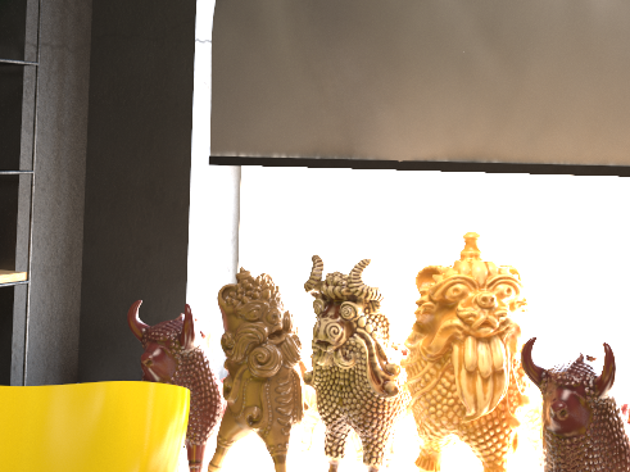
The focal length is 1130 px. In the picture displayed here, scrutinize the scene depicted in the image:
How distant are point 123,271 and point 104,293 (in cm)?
11

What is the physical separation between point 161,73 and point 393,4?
0.89 meters

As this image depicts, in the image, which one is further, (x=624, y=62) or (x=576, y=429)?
(x=624, y=62)

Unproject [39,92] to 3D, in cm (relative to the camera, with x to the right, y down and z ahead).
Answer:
(-89, -47, 374)

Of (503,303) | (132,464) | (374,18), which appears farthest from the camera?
(374,18)

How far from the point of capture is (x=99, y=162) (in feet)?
12.9

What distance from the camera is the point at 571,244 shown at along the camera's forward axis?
3.37 meters

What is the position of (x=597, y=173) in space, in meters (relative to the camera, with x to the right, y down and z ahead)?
(0.77, -0.16, 3.04)

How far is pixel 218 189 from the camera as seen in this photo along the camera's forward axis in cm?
387

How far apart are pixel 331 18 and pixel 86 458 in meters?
1.59

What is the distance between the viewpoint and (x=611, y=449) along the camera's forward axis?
7.95ft

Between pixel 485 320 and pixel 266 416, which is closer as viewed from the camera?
pixel 485 320

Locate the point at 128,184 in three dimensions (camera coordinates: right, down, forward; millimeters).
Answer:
(-613, -177, 3864)

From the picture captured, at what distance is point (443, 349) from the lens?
99.6 inches

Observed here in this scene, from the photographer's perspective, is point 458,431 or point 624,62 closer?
point 458,431

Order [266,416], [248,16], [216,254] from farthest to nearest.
[216,254] > [248,16] > [266,416]

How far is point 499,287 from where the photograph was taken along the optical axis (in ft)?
8.24

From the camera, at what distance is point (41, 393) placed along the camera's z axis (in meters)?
2.43

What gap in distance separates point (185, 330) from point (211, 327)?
0.99 m

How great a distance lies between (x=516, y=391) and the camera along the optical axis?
2583mm

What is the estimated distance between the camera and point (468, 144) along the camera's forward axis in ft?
10.6

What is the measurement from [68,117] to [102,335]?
73 cm

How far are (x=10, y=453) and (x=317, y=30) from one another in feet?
5.28
